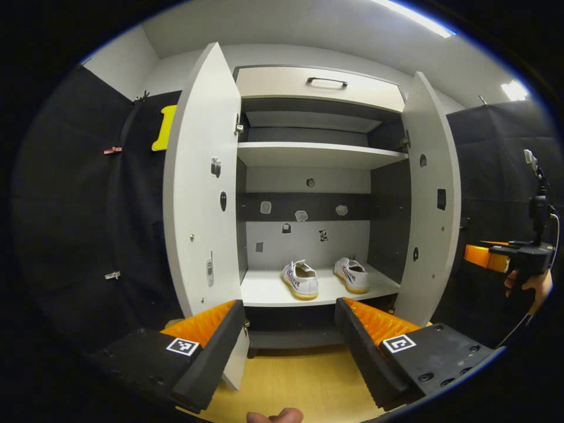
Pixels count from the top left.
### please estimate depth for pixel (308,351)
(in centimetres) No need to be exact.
Close to 51 cm.

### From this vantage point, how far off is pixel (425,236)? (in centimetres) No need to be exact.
Roughly 36 cm.

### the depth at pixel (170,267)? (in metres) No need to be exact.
0.16 m from the camera.

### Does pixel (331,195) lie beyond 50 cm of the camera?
Yep

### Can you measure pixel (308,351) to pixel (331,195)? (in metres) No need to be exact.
Close to 0.70 m.

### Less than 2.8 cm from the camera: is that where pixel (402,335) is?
Nope

